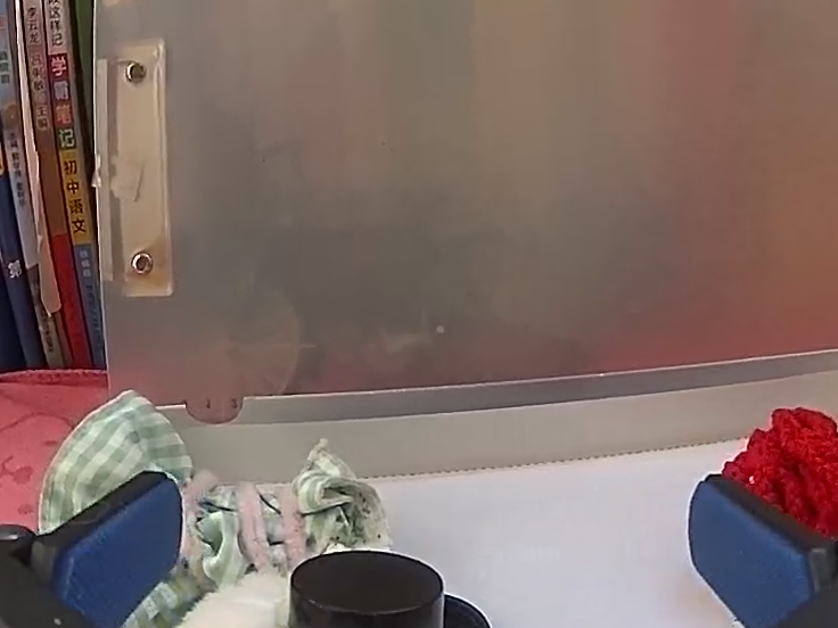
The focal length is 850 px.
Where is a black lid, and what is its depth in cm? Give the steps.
Pixel: (359, 605)
Edges: (289, 604), (443, 604)
Span in the image = 443 - 289 = 154 px
Physical span ≈ 3.1 cm
Distance from the camera = focal length · physical span / span in the image = 850 · 3.1 / 154 = 17.1 cm
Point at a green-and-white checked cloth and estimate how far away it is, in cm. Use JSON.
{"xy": [239, 528], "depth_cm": 21.7}
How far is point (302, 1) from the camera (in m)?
0.312
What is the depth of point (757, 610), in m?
0.112
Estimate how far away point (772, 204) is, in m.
0.329
